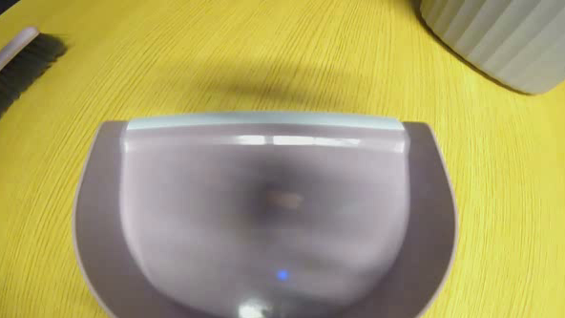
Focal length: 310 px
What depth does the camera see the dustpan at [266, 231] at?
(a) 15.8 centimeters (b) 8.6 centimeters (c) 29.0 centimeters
a
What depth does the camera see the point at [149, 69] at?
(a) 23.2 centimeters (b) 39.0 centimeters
a
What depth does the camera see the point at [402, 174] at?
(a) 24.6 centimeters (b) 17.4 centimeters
b
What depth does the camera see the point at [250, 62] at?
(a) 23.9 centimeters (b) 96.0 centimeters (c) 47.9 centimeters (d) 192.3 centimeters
a
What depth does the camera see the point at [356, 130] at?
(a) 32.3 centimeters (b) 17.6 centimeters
b
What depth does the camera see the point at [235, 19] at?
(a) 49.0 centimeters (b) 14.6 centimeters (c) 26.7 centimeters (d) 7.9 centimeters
c
